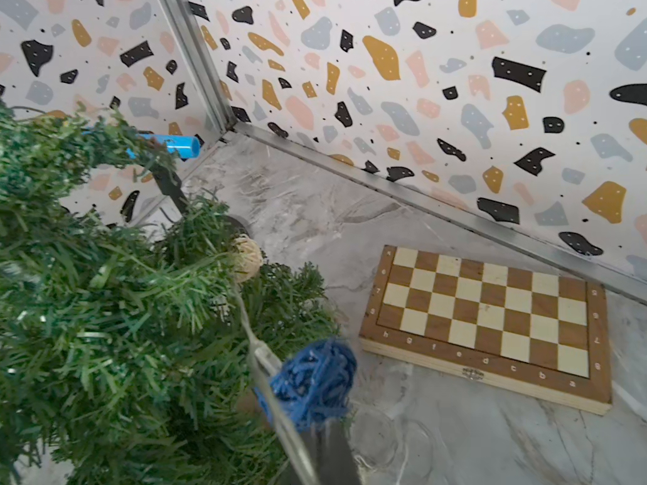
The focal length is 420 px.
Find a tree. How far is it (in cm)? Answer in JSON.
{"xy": [106, 377], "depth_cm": 18.5}
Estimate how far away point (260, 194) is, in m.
0.672
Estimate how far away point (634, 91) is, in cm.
37.5
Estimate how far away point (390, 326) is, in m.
0.462
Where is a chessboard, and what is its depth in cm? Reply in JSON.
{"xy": [507, 327], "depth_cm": 43.9}
